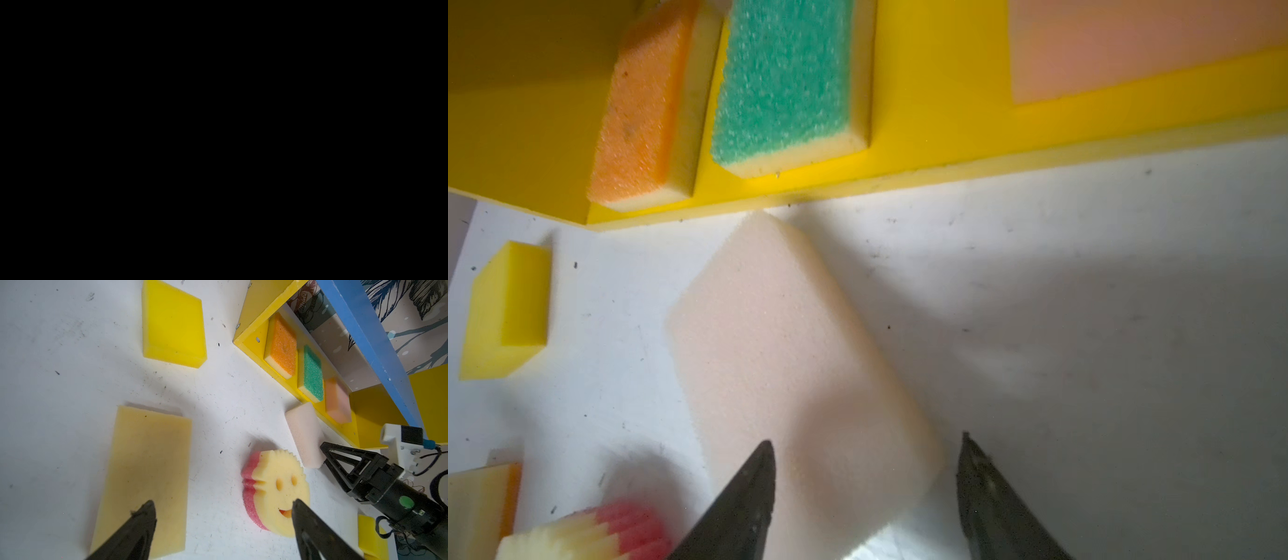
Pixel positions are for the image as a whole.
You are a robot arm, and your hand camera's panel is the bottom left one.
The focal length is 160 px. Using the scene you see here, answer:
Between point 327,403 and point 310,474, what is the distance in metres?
0.187

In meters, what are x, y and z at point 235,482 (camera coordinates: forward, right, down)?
(0.212, 0.016, 0.083)

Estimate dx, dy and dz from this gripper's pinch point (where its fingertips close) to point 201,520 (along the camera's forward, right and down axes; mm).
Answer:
(82, -23, 58)

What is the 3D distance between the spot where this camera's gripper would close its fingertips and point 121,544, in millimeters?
51

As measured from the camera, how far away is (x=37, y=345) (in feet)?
0.432

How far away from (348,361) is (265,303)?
0.529 m

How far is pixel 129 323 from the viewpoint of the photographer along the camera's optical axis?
0.180 meters

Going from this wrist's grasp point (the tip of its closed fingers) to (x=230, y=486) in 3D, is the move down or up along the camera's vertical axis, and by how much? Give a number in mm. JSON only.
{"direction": "down", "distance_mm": 36}

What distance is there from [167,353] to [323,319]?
53.6 centimetres

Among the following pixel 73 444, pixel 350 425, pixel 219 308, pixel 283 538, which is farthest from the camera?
pixel 350 425

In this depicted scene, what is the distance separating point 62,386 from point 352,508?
58.2 cm

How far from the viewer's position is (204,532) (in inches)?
6.89

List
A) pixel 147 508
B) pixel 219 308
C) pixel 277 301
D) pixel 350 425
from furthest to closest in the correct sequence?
1. pixel 350 425
2. pixel 219 308
3. pixel 277 301
4. pixel 147 508

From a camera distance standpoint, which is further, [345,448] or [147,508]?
[345,448]

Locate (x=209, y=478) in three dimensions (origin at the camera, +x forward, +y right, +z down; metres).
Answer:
(0.193, -0.017, 0.071)

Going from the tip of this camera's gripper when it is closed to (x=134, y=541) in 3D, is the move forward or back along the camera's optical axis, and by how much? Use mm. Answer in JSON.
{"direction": "back", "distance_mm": 22}

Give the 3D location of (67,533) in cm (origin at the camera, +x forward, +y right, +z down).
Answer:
(11.8, -11.7, 8.2)

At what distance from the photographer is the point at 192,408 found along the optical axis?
0.661 feet

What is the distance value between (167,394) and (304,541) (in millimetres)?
173

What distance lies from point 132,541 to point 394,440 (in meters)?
0.395

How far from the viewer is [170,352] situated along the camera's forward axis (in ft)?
0.579

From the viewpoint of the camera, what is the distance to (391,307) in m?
0.431

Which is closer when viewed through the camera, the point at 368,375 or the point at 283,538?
the point at 283,538

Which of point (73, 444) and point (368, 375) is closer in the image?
point (73, 444)

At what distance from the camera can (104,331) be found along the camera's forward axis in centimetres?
16.3

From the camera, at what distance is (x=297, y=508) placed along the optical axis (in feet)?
0.290

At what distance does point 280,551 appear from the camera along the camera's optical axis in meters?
0.230
